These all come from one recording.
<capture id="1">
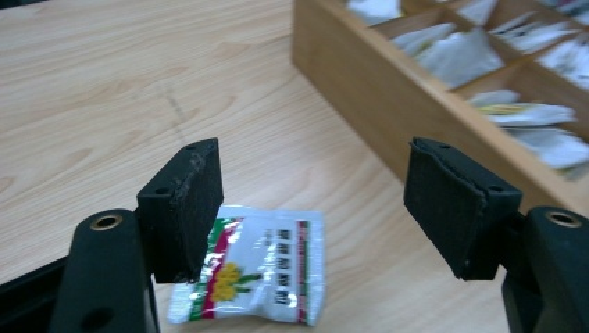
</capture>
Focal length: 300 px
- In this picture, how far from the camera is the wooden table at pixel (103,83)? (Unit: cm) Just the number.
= 26.3
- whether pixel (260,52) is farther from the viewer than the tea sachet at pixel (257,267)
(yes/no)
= yes
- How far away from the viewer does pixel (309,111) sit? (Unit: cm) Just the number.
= 25.3
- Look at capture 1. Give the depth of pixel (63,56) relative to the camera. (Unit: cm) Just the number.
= 28.3
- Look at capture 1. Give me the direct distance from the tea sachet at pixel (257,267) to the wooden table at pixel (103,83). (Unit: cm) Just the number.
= 21.8
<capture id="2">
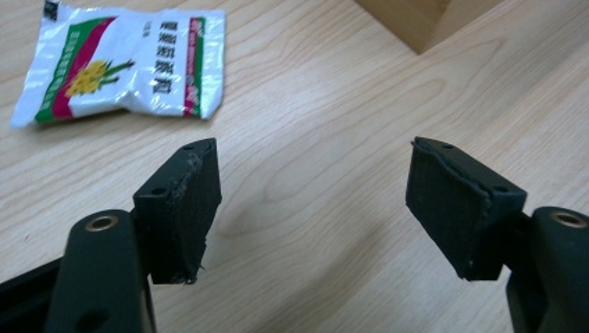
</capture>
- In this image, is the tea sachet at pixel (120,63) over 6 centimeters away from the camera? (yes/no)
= yes
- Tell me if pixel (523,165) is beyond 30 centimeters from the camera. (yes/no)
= no
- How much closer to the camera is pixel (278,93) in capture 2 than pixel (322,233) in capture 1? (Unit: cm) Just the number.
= 5.1
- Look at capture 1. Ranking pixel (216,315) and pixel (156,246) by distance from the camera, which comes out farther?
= pixel (216,315)
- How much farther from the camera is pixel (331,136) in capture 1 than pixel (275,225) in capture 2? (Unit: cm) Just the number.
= 12.3
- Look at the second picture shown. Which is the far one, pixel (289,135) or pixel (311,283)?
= pixel (289,135)
